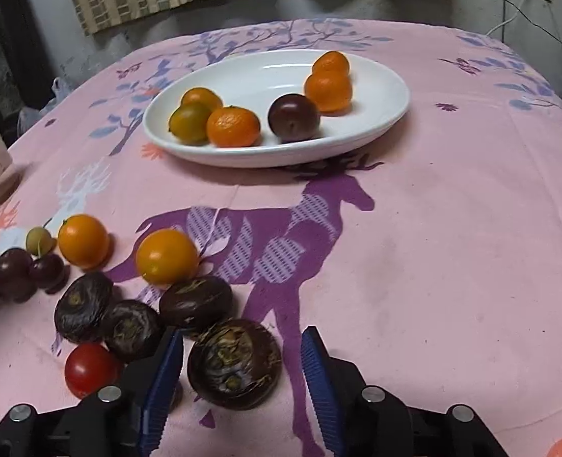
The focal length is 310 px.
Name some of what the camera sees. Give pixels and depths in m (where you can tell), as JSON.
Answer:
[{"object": "plate", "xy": [388, 112]}, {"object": "table", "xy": [470, 224], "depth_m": 0.175}, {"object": "tomato", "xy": [90, 369], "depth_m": 0.118}]

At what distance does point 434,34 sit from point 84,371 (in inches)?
27.58

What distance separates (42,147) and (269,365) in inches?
18.57

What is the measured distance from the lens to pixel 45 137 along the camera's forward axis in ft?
1.286

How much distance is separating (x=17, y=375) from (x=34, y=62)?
5.641 ft

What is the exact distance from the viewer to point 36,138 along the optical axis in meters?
0.400

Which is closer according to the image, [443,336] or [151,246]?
[443,336]

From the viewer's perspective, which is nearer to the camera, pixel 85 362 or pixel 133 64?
pixel 85 362

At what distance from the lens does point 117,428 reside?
0.059 metres

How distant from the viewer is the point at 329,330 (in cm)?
14.4

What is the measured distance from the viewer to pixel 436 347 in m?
0.129

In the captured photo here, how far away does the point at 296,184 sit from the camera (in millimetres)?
220

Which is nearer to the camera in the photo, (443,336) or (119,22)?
(443,336)

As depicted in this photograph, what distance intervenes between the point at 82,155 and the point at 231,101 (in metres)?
0.190

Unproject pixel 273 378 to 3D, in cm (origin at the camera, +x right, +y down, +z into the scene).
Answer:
(-0.2, 6.4, 12.3)

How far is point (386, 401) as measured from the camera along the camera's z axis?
70 mm

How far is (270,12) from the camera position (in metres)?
0.933

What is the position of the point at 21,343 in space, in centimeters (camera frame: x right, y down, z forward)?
(-17.7, 7.6, 15.0)
